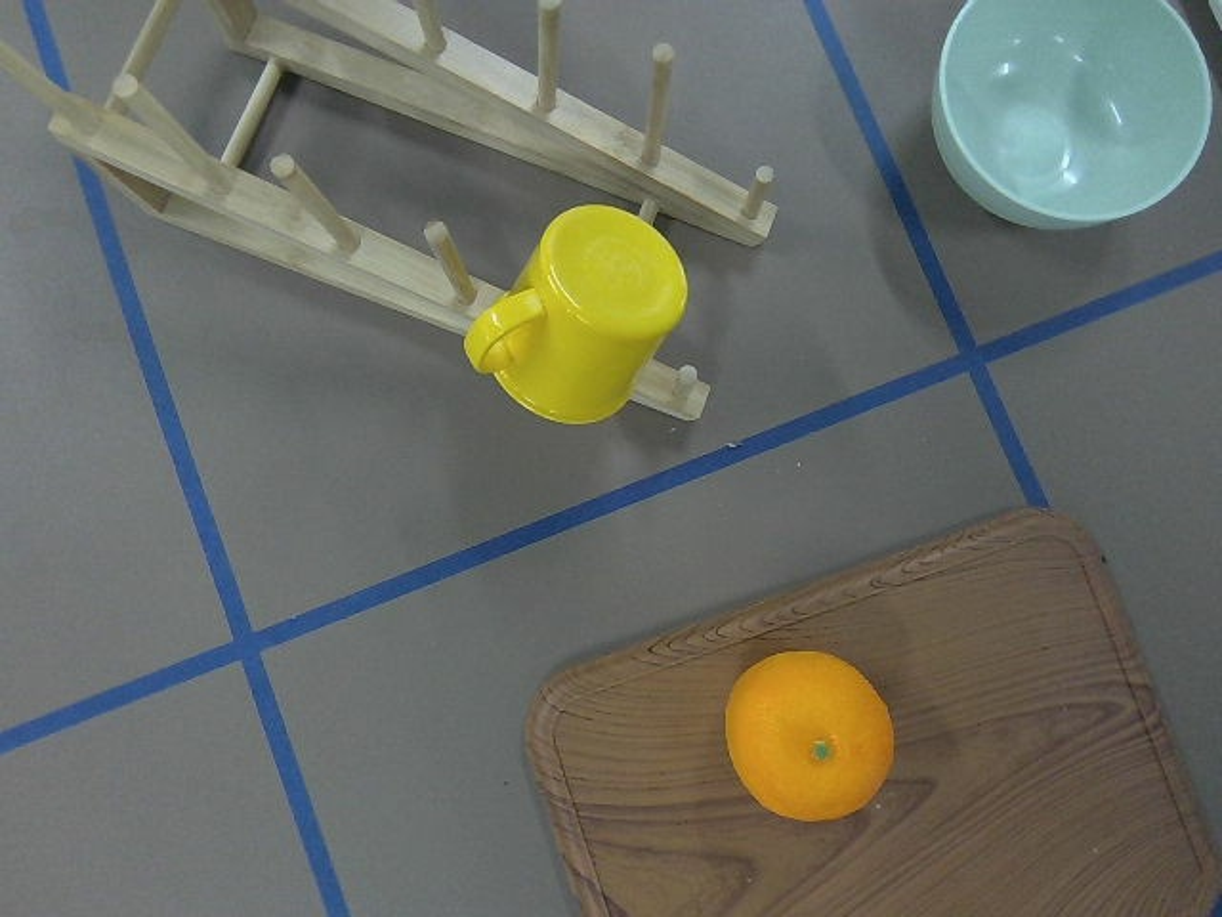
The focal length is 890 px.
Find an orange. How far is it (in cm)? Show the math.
Location: (808, 725)
Edges: (809, 652), (809, 820)
Apparent size = 820 - 652 = 168 px
Actual size ~ 7.1 cm
Depth = focal length * actual size / apparent size = 890 * 7.1 / 168 = 37.6 cm
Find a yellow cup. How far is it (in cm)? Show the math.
Location: (596, 300)
Edges: (520, 400), (652, 227)
Apparent size = sqrt((652 - 520)**2 + (400 - 227)**2) = 218 px
Actual size ~ 9.4 cm
Depth = focal length * actual size / apparent size = 890 * 9.4 / 218 = 38.4 cm
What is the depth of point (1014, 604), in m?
0.44
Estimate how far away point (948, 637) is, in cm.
43.6
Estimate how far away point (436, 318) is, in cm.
43.0
